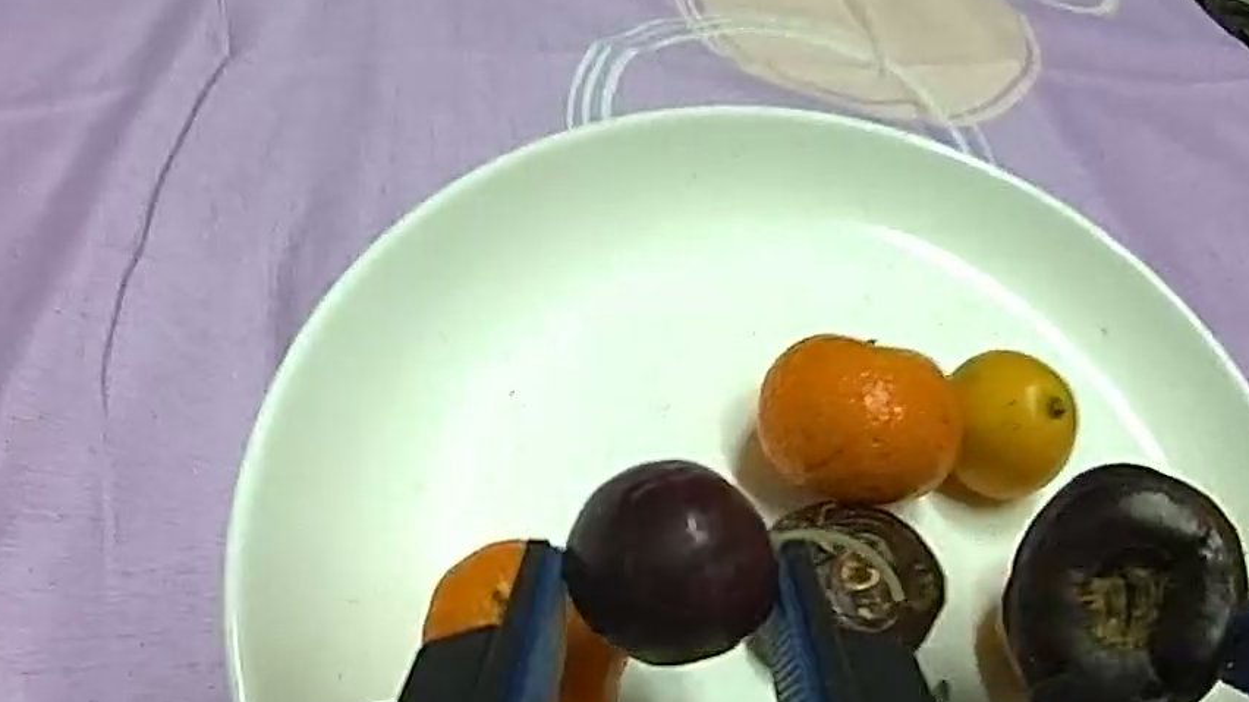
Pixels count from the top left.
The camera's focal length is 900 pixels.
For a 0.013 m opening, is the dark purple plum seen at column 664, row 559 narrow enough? No
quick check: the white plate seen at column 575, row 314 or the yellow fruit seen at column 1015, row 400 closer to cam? The yellow fruit
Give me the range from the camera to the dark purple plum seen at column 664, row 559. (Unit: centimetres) 10.7 cm
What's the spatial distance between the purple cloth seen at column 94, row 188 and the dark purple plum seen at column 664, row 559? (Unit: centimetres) 22.1 cm
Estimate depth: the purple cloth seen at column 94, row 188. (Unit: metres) 0.229 m
